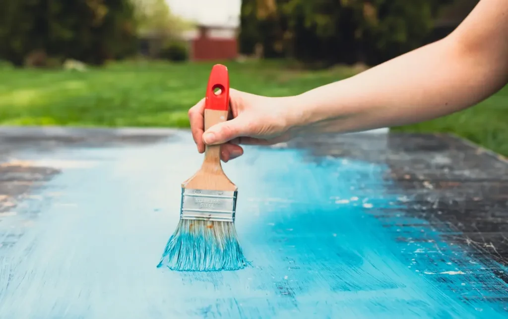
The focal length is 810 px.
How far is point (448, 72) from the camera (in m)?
0.95
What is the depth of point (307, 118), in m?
0.91
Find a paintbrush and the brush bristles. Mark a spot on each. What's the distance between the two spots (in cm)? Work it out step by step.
Paintbrush: pixel (207, 201), depth ≈ 88.0 cm
Brush bristles: pixel (204, 247), depth ≈ 87.1 cm
Gap across the image ≈ 4.8 cm
Depth gap = 88.0 − 87.1 = 0.9 cm
Distance = √(gap across the image² + depth gap²) = √(4.8² + 0.9²) = 4.9 cm
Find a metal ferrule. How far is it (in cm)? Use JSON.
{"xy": [208, 205], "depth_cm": 88.0}
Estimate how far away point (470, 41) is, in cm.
94.3
